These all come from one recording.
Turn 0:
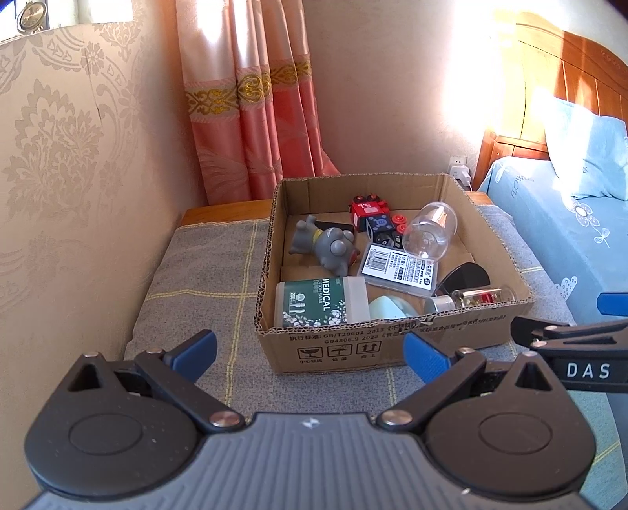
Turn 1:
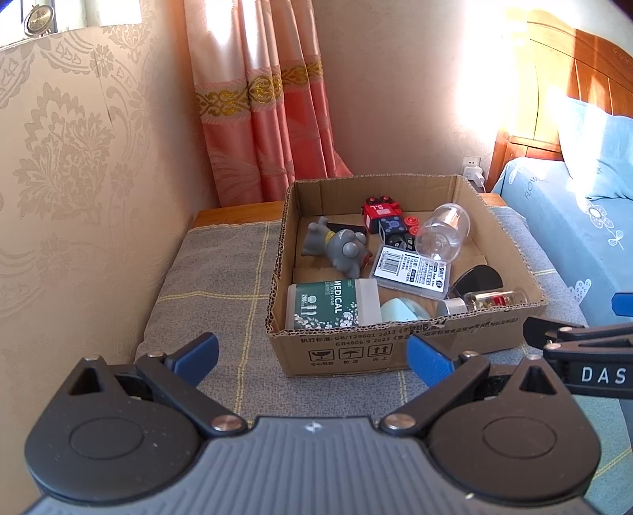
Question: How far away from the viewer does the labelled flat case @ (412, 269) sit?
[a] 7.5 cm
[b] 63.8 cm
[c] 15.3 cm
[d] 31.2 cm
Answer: [d]

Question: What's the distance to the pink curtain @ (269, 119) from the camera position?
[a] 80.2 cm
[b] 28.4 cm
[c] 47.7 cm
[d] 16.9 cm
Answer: [c]

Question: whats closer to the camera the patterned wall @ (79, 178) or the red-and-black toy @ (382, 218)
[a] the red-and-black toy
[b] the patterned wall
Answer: [b]

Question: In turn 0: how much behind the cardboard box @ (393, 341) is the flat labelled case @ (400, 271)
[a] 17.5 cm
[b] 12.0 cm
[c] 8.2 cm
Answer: [c]

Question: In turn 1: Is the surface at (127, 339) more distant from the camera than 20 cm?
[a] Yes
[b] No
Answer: [a]

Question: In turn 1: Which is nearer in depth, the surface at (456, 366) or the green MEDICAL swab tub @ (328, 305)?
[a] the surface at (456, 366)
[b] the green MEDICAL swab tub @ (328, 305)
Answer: [a]

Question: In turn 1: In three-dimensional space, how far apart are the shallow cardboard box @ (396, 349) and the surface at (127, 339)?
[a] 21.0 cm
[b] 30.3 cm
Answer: [b]

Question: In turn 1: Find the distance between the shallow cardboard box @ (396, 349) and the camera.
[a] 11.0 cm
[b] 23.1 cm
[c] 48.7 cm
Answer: [b]

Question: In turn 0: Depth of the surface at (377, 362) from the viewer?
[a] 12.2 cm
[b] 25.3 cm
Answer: [b]

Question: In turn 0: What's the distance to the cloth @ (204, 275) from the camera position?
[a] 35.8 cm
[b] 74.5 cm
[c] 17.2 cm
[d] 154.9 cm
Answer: [a]

